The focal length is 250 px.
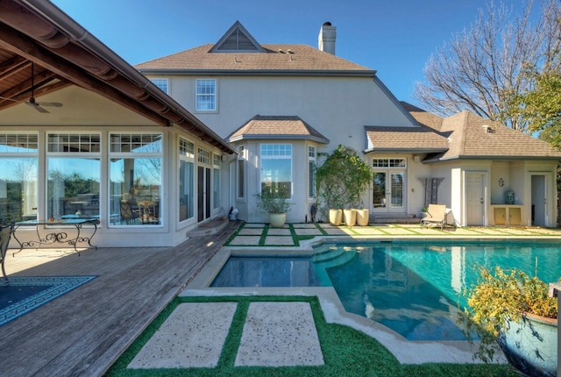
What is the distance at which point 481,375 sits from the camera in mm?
2273

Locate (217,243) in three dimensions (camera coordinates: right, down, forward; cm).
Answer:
(-183, 160, 716)

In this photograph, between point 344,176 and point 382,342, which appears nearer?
point 382,342

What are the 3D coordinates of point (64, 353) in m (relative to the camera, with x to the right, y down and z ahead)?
(-2.20, 1.68, 2.50)

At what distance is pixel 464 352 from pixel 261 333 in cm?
221

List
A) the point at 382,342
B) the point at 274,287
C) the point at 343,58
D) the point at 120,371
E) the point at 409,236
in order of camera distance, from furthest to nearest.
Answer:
the point at 343,58 > the point at 409,236 > the point at 274,287 > the point at 382,342 > the point at 120,371

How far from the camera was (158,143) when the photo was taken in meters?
6.73

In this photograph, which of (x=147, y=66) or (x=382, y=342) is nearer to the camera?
(x=382, y=342)

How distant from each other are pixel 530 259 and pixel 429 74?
17.6 metres

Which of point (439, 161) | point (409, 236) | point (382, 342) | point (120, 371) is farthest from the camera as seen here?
point (439, 161)

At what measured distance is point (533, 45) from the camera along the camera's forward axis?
15.5 meters

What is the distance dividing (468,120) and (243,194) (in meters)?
11.7

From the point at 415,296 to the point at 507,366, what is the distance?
8.30 ft

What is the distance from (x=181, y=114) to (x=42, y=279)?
4.08 meters

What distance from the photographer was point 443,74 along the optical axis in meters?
18.9

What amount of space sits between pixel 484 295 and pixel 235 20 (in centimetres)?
1614

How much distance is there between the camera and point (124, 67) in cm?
339

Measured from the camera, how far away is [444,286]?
17.2 feet

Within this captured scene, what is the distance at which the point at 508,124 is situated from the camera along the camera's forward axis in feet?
57.5

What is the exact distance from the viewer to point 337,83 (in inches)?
494

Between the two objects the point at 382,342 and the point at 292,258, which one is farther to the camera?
the point at 292,258

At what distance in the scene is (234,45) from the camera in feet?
46.0

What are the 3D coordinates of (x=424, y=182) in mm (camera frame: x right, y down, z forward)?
(7301, -288, 12414)
